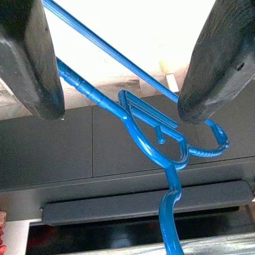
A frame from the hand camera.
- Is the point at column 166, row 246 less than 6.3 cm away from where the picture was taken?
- No
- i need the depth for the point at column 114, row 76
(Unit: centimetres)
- It's 106.2 cm away.
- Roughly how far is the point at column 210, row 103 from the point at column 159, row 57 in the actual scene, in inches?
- ~38.3 in
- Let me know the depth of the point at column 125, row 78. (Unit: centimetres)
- 107.7 cm from the camera.
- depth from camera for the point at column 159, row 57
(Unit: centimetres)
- 99.5 cm from the camera.
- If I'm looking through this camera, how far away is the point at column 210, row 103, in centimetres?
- 8.0 cm from the camera.
